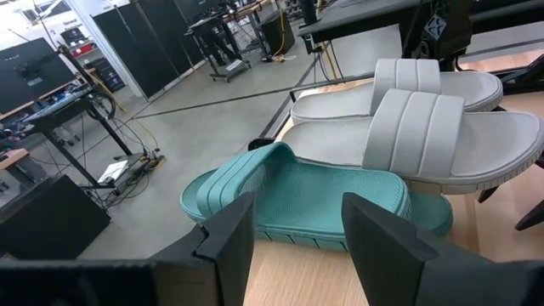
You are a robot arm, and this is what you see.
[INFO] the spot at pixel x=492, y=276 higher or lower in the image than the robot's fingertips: lower
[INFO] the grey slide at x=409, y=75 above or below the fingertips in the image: above
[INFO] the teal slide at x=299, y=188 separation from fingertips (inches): 7
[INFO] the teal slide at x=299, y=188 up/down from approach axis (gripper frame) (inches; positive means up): -3
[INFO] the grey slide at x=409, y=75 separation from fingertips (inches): 11
